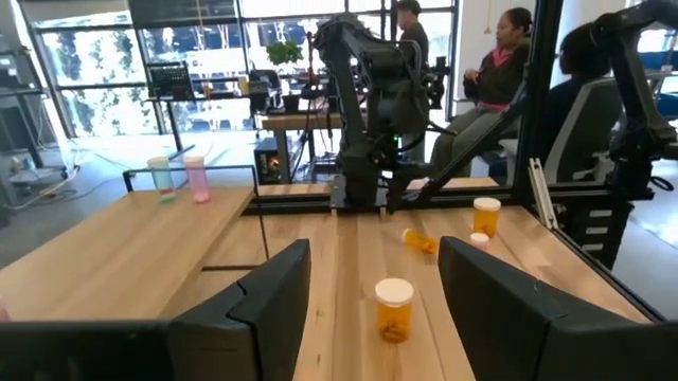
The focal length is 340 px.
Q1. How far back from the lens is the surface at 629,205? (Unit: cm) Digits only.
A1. 76.3

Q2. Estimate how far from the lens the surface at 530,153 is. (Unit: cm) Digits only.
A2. 72.6

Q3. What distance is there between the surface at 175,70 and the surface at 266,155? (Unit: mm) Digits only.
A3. 1737

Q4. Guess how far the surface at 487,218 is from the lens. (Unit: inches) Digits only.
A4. 24.7

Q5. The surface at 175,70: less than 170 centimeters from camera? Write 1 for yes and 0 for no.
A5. 0

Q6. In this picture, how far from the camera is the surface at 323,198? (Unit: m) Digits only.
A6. 0.826

